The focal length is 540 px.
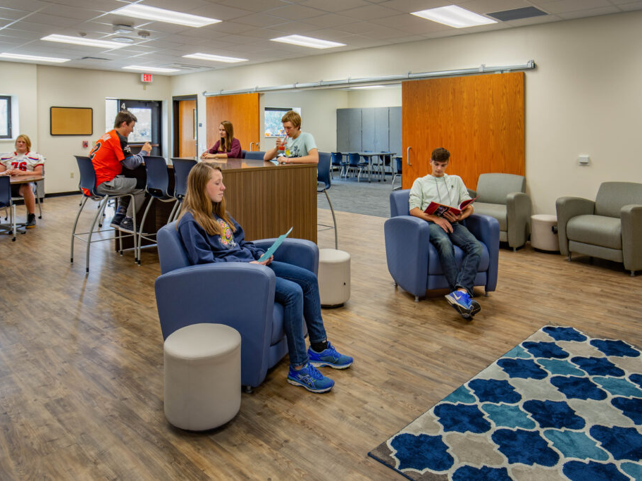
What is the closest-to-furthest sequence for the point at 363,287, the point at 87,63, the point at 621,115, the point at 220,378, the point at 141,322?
the point at 220,378 → the point at 141,322 → the point at 363,287 → the point at 621,115 → the point at 87,63

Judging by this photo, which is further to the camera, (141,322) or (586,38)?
(586,38)

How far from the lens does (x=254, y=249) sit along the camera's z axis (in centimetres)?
314

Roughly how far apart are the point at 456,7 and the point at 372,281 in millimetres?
3233

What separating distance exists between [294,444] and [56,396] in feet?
4.25

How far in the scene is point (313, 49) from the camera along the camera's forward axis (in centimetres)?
864

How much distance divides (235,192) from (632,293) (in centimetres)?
347

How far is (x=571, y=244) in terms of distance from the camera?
19.0ft

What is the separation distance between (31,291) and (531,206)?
5633 millimetres

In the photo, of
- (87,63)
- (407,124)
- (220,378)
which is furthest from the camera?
(87,63)

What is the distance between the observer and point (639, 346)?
11.4 feet

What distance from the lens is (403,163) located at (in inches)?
318

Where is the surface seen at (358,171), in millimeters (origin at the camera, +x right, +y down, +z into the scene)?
(1131, -2099, 16458)

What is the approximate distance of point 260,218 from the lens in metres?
4.53

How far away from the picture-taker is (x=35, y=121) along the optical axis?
10.6 meters

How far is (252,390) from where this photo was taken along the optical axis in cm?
281

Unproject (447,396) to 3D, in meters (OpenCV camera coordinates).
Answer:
(0.65, 0.80, 2.79)

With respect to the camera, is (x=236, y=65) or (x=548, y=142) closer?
(x=548, y=142)

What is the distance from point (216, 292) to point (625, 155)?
17.6 feet

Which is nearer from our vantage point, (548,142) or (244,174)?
(244,174)

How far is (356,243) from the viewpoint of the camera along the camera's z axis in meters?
6.70

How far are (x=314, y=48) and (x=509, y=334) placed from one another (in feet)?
20.5

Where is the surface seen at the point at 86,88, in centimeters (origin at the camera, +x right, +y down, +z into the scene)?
(-498, -323, 1133)
